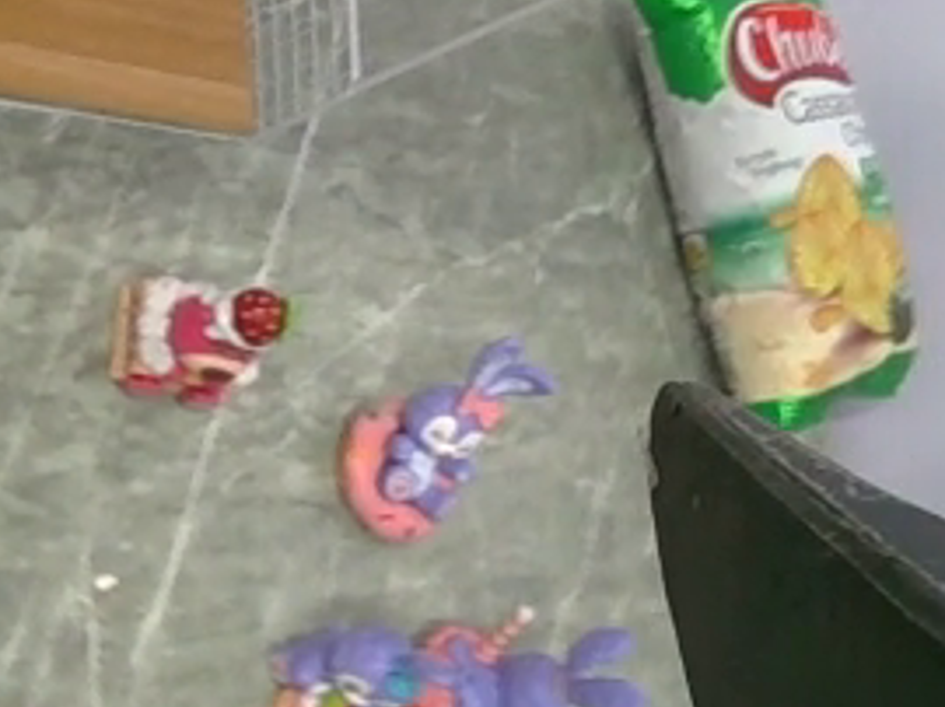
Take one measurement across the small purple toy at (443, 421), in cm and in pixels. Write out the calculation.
Physical size: about 9.8 cm
Edge pixels: (355, 511), (520, 345)
Apparent size = sqrt((520 - 355)^2 + (511 - 345)^2) = 234 px
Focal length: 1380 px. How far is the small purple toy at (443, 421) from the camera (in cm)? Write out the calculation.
Distance = focal length * physical size / apparent size = 1380 * 9.8 / 234 = 57.8 cm
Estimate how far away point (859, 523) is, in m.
0.10
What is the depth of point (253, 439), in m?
0.56
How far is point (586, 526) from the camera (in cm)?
68.1
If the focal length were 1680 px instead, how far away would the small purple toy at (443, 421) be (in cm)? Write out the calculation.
Distance = focal length * physical size / apparent size = 1680 * 9.8 / 234 = 70.4 cm
